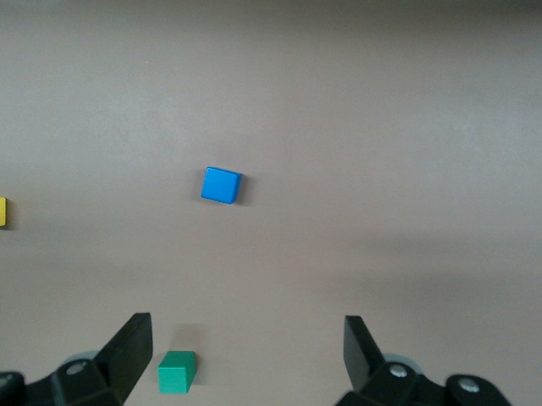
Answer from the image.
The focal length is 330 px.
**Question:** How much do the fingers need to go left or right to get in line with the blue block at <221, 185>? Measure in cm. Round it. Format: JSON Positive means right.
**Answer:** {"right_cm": -7}

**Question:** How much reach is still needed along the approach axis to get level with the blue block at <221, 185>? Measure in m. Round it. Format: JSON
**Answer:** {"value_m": 0.35}

